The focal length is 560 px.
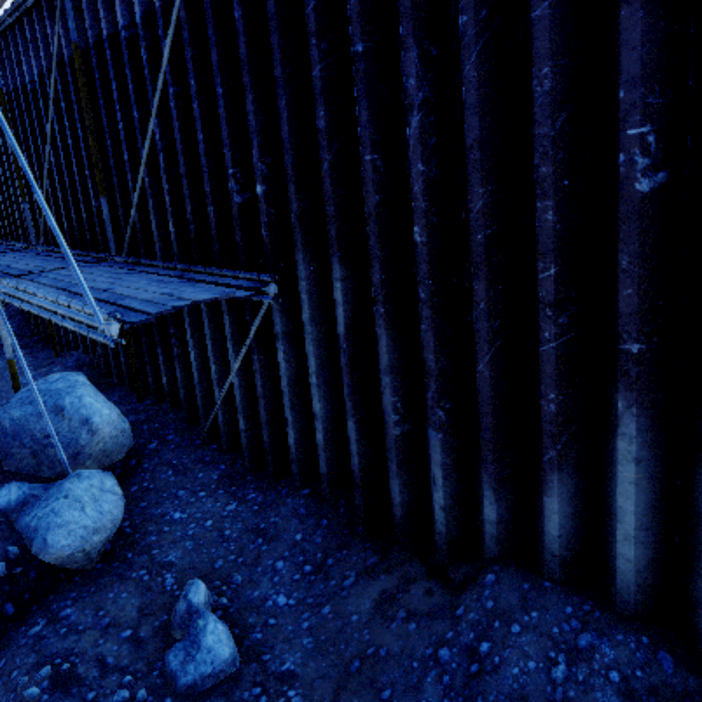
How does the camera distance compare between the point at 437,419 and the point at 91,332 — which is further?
the point at 91,332

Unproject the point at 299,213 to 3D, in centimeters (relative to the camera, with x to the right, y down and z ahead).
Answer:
(-45, -127, 500)

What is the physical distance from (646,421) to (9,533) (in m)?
5.96

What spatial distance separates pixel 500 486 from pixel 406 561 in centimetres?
125

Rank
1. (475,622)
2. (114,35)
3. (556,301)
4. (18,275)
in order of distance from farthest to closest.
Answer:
1. (18,275)
2. (114,35)
3. (475,622)
4. (556,301)

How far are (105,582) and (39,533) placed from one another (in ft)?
2.58

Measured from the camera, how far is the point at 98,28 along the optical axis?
7088mm

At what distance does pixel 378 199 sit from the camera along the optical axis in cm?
425

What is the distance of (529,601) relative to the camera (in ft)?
12.9

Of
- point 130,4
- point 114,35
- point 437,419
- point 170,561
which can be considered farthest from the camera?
point 114,35

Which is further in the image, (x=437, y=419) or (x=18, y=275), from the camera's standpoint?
(x=18, y=275)

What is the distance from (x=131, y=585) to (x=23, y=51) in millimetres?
8707

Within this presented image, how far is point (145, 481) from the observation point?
23.5ft

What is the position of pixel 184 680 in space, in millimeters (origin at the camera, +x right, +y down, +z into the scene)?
(-1175, 2328, 4445)

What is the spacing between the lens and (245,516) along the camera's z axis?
626 cm

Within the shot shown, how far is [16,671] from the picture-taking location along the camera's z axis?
4968mm

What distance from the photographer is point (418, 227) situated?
4005 mm

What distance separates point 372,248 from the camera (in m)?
4.42

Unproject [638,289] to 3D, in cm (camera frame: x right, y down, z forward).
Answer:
(160, -35, 298)

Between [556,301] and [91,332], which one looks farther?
[91,332]

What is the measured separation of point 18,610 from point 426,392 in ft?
14.0

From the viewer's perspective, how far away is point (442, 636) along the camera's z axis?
4.09 m

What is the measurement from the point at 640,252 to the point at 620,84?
0.90 metres
